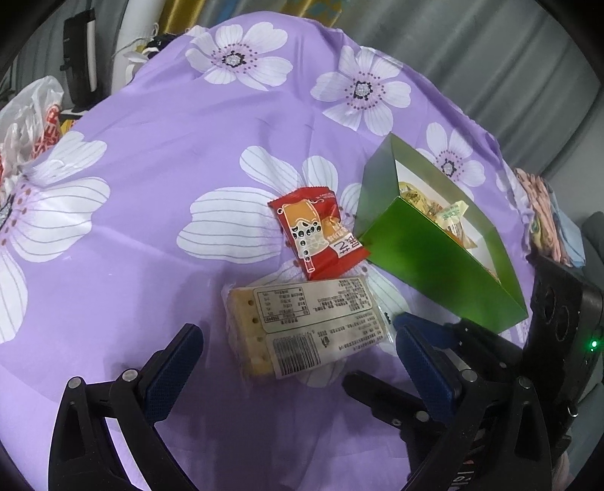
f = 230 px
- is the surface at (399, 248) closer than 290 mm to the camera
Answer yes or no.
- yes
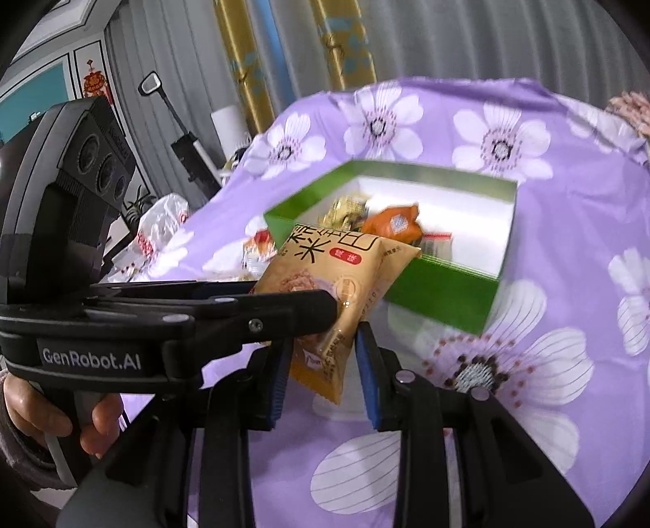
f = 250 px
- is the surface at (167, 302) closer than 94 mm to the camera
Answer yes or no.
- yes
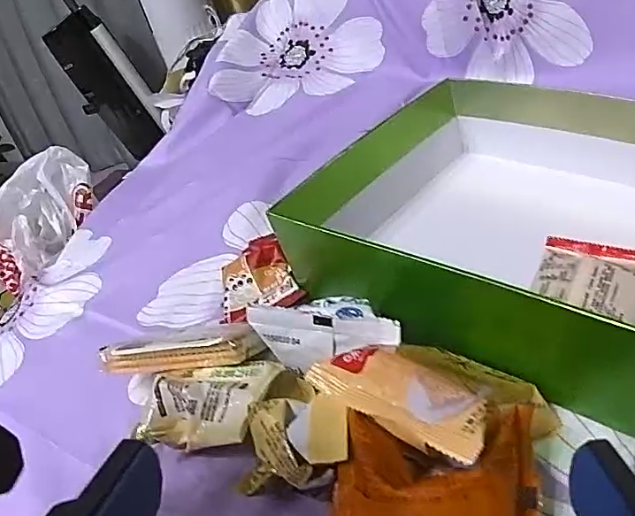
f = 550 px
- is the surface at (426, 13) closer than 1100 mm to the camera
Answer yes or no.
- yes
